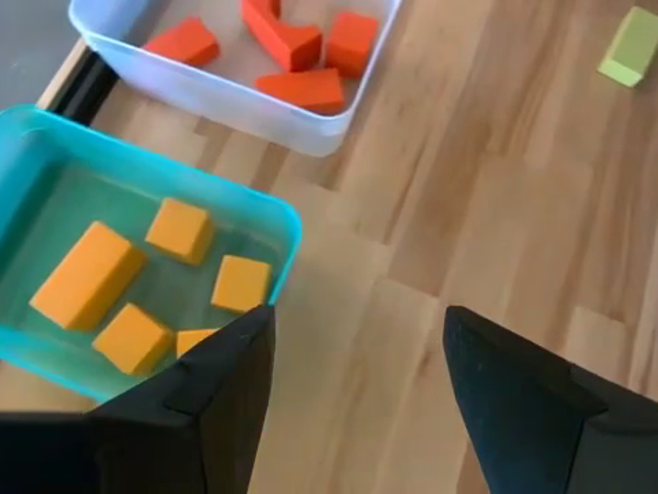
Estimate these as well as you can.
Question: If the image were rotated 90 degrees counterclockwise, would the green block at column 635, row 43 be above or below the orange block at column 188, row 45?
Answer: above

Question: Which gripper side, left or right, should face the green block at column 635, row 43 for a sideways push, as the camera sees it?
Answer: right

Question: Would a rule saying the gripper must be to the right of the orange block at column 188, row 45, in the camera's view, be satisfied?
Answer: yes

